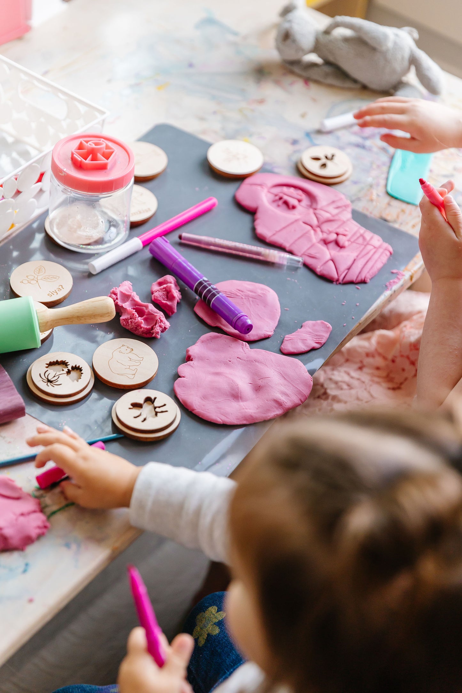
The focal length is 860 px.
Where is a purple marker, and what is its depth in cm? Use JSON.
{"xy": [200, 285], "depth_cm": 77.3}
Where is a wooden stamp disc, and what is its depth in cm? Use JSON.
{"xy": [146, 435], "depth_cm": 67.2}
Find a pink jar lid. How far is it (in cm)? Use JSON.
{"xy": [93, 163], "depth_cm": 74.1}
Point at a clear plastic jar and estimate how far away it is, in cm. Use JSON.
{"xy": [90, 193], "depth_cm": 73.9}
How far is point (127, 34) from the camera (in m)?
1.08
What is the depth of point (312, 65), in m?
1.08
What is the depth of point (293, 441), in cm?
54.1
